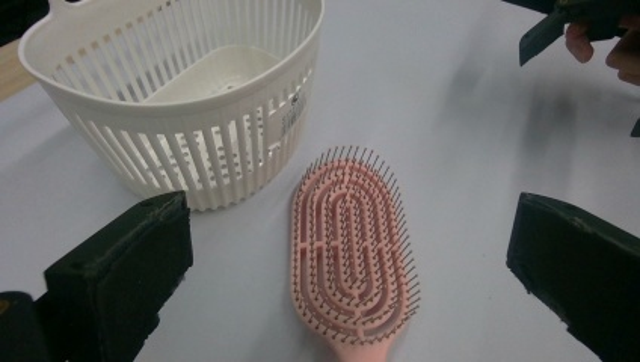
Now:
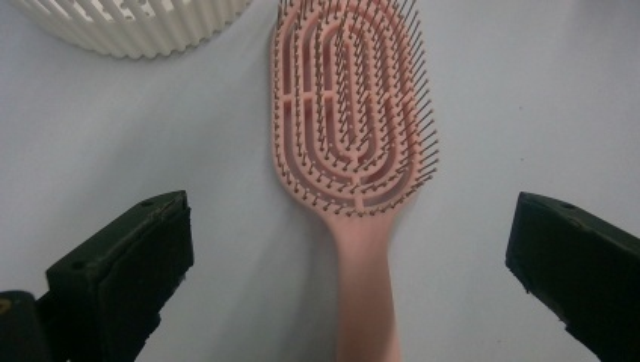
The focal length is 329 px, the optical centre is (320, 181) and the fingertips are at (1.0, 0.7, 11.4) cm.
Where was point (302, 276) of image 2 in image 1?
out of view
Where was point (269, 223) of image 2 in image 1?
[285, 351]
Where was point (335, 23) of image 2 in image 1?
[340, 191]
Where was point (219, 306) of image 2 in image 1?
out of view
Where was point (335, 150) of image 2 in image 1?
[341, 288]
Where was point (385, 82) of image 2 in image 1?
[378, 236]
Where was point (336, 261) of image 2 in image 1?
out of view
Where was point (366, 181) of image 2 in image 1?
[365, 315]
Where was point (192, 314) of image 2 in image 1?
out of view
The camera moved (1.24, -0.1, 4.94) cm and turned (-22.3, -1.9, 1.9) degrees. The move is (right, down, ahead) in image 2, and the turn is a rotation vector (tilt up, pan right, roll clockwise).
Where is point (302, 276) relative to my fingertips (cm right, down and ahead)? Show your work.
Match in image 1: out of view, so can't triangulate
Estimated depth ≈ 14.9 cm
Right of the camera = (x − centre x) × depth ÷ focal length = (302 − 320) × 14.9 ÷ 329 = -0.8 cm
Down from the camera = (y − centre y) × depth ÷ focal length = (276 − 181) × 14.9 ÷ 329 = 4.3 cm
From the fingertips = (right, down, depth) − fingertips = (-0.8, 4.3, 14.9) − (1.0, 0.7, 11.4) = (-1.8, 3.6, 3.5) cm
Would closing now pinch that exact spot? no
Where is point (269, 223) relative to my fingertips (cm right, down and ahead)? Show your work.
Match in image 1: (285, 351)
Lens distortion: small
With the camera's turn undone = (285, 351) rotated by (22.3, 1.9, -1.9) degrees = (302, 210)
Disparity in x = 302 − 269 = 33 px
Pixels from centre = 302 − 320 = -18 px
Depth = (focal length × move right − pixels from centre × move ahead) ÷ disparity = (329 × 1.24 − (-18) × 4.94) ÷ 33 = (407.96 − (-88.92)) ÷ 33 = 496.88 ÷ 33 = 15.1 cm
Right of the camera = (x − centre x) × depth ÷ focal length = (269 − 320) × 15.1 ÷ 329 = -2.3 cm
Down from the camera = (y − centre y) × depth ÷ focal length = (223 − 181) × 15.1 ÷ 329 = 1.9 cm
From the fingertips = (right, down, depth) − fingertips = (-2.3, 1.9, 15.1) − (1.0, 0.7, 11.4) = (-3.3, 1.2, 3.7) cm
Would closing now pinch that exact spot? no
